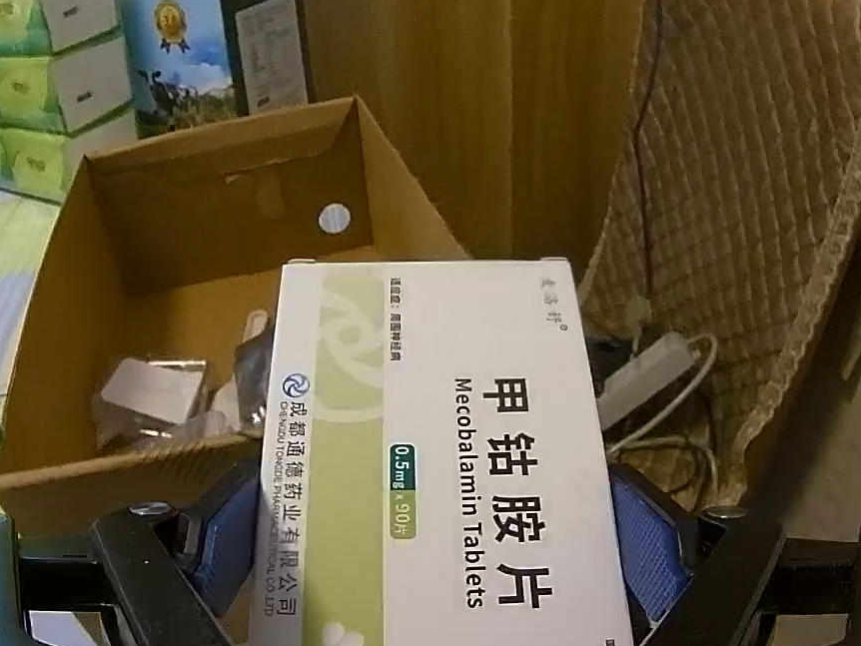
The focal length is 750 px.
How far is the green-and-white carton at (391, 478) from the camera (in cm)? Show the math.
True size ~ 6.3 cm
Opposite edges: (261, 477), (608, 480)
Size in the image = sqrt((608 - 261)**2 + (480 - 477)**2) = 347 px
Depth = focal length * true size / size in the image = 750 * 6.3 / 347 = 13.6 cm
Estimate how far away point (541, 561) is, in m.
0.12
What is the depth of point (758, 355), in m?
0.73
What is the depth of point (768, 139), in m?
0.68
